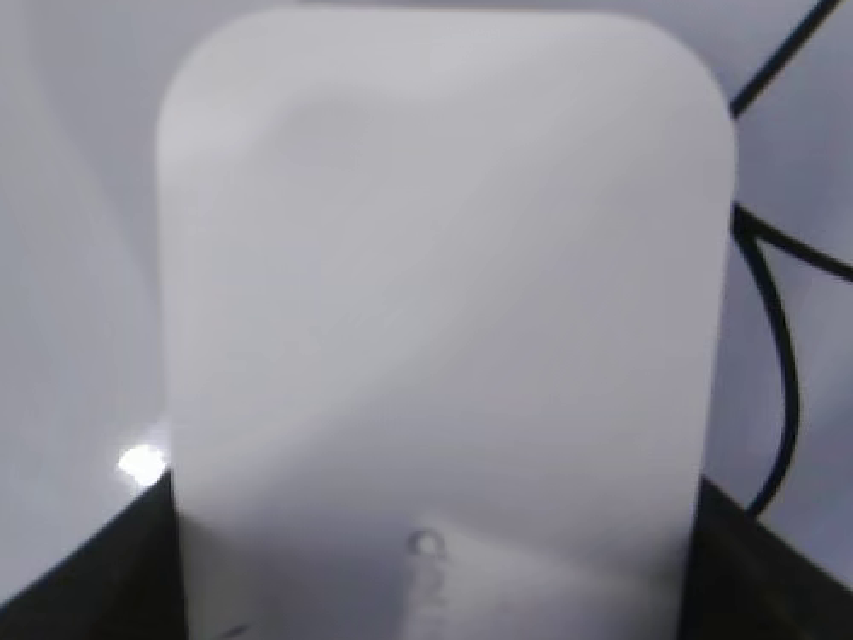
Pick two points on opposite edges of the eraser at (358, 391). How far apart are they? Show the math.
Real span ≈ 6.0 cm
Edges: (168, 391), (710, 391)
Span in the image = 710 - 168 = 542 px
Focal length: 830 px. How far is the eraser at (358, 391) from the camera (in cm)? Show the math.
Distance = focal length × real span / span in the image = 830 × 6.0 / 542 = 9.2 cm
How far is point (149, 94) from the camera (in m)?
0.129
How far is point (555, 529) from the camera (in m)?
0.095
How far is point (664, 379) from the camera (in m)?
0.091
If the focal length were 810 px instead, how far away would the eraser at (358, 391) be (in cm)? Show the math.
Distance = focal length × real span / span in the image = 810 × 6.0 / 542 = 9.0 cm
